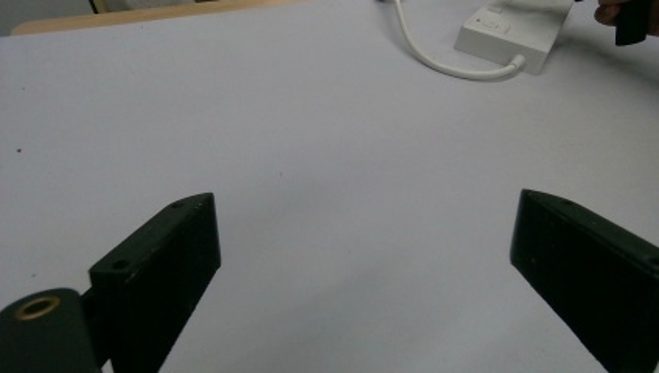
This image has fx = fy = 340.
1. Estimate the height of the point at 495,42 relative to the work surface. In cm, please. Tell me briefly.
Its height is 1.9 centimetres.
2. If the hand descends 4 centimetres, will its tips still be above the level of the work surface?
Yes.
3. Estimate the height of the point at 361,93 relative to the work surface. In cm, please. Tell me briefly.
Its height is 0.0 centimetres.
